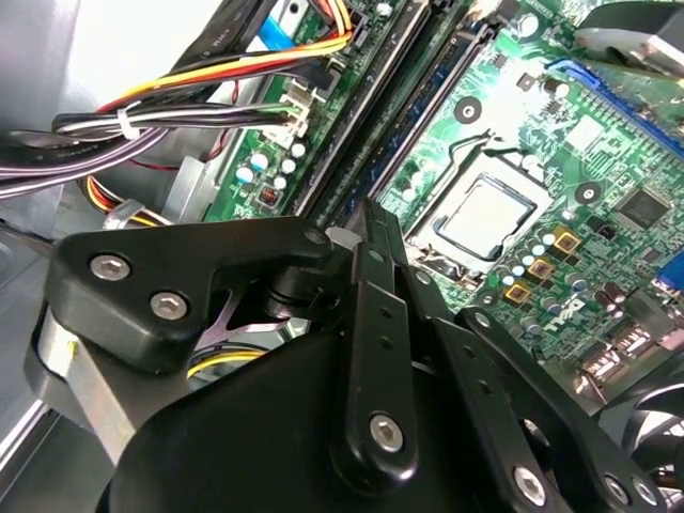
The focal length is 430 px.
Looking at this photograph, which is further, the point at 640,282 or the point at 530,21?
the point at 640,282

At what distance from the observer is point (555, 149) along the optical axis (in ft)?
0.639

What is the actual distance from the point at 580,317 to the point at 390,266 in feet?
0.586

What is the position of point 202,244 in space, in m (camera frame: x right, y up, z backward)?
(-0.030, 0.002, -0.092)

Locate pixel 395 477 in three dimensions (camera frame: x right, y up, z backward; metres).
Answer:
(0.008, -0.032, -0.060)

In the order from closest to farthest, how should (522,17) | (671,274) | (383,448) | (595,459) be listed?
1. (383,448)
2. (595,459)
3. (522,17)
4. (671,274)

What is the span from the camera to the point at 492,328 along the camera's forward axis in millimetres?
120

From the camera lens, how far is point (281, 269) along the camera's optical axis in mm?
110

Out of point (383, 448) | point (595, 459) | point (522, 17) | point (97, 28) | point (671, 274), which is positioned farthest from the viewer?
point (671, 274)

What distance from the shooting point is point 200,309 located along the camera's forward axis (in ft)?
0.249

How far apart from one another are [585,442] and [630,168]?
16.1cm

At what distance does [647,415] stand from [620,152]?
0.410 feet

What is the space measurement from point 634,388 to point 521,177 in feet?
0.380

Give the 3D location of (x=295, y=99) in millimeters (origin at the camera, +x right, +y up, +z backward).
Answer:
(-18, 60, -164)

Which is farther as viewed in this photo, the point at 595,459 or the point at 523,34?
the point at 523,34

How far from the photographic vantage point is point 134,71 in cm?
19.5

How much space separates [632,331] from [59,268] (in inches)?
11.01

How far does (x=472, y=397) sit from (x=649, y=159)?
181 mm

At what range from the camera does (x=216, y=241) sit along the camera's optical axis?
0.095 m

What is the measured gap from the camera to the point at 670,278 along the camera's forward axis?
0.729ft

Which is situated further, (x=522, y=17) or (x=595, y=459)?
(x=522, y=17)

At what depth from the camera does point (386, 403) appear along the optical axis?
70 millimetres

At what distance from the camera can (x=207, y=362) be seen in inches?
8.10
